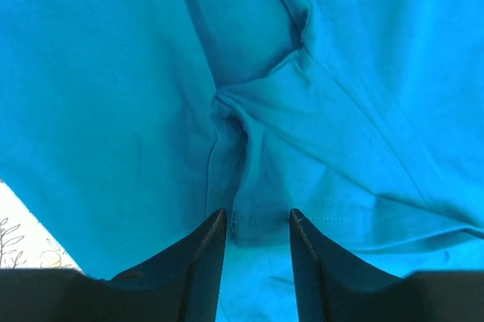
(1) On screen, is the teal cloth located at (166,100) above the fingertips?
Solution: Yes.
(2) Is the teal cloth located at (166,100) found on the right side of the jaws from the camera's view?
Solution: No.
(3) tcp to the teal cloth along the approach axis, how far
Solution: Approximately 22mm.
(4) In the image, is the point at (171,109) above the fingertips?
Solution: Yes.
